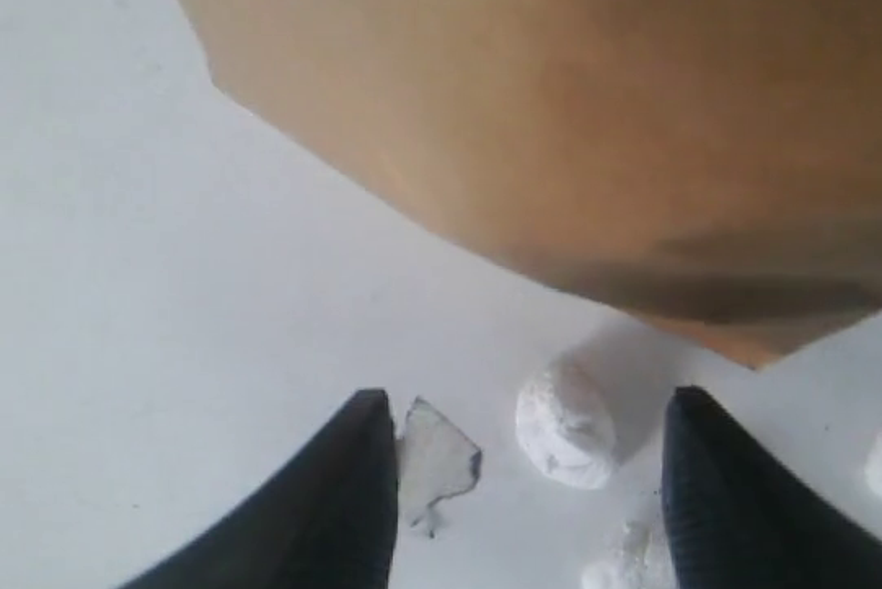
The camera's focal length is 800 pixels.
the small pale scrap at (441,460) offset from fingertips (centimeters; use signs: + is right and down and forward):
(-1.8, 3.3, 4.2)
